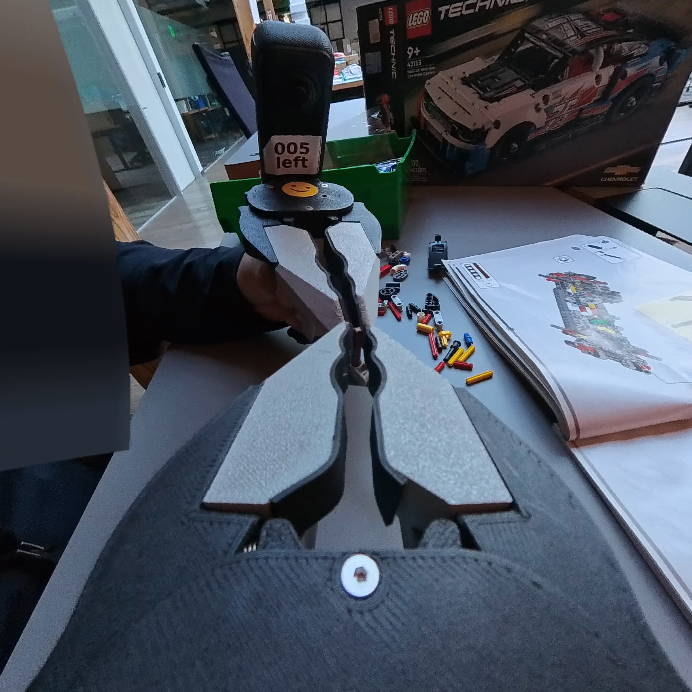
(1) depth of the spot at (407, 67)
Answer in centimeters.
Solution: About 53.2 cm
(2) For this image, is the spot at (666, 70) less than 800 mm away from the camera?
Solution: Yes
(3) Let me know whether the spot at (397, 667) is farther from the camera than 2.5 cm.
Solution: Yes
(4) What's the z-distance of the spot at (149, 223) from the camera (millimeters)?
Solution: About 3473 mm
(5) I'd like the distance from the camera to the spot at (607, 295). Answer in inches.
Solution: About 11.4 in
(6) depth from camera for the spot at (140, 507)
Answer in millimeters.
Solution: About 64 mm
